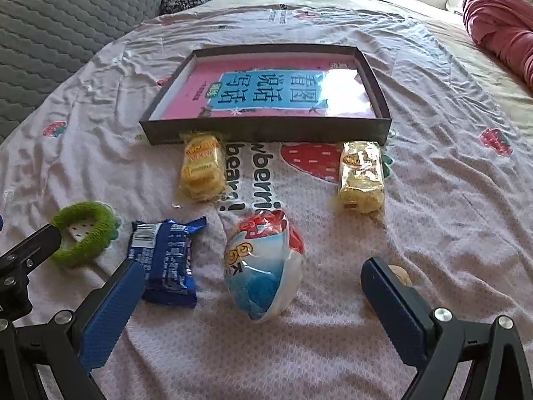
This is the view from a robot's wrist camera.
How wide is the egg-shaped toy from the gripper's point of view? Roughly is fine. 5 cm
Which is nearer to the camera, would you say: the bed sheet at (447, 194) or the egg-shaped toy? the egg-shaped toy
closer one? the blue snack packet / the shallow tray the blue snack packet
